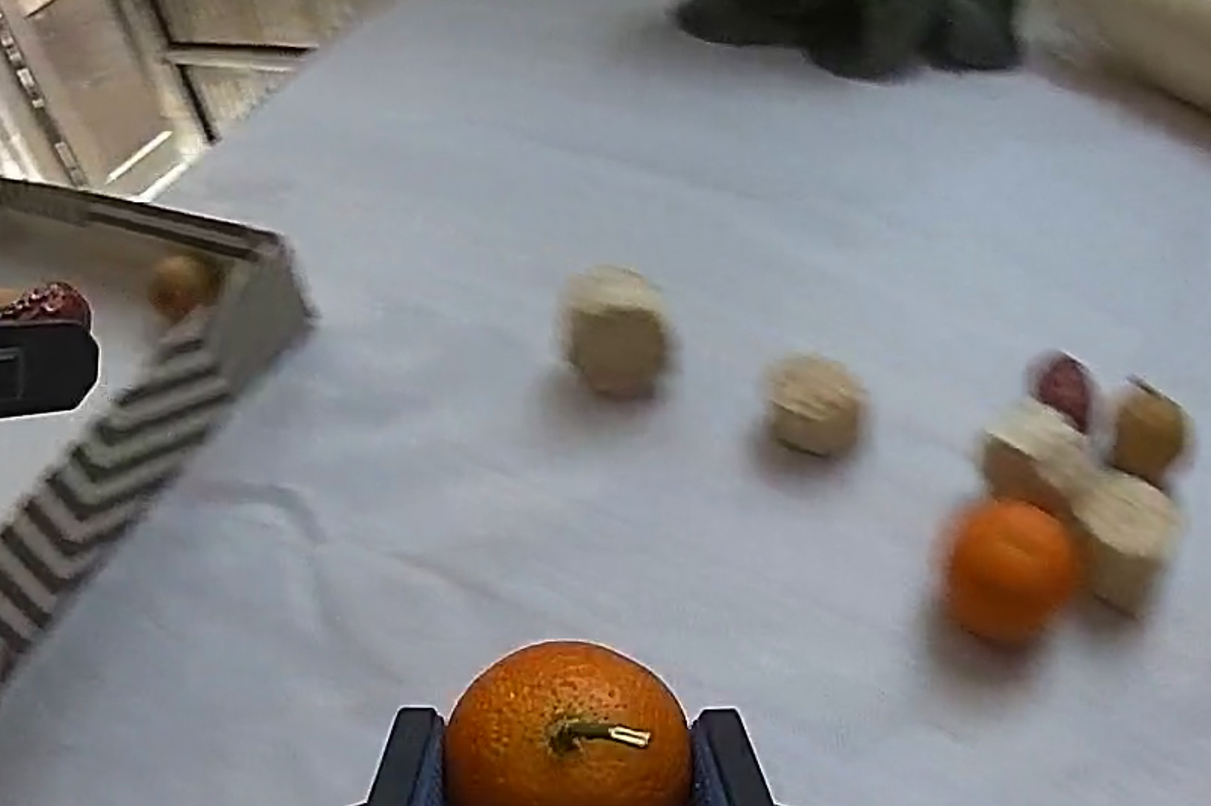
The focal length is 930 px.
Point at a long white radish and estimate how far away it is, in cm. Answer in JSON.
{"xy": [1158, 20], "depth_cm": 28.3}
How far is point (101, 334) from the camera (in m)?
0.321
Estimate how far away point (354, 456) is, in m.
0.263
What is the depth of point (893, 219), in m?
0.287
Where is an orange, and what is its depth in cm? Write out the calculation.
Position in the image: (562, 749)
Opposite edges: (444, 766), (689, 766)
Size in pixels = 689 − 444 = 245 px
Actual size ≈ 3.0 cm
Depth = focal length × actual size / size in pixels = 930 × 3.0 / 245 = 11.4 cm
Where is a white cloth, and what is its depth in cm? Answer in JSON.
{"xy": [203, 722], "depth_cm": 21.9}
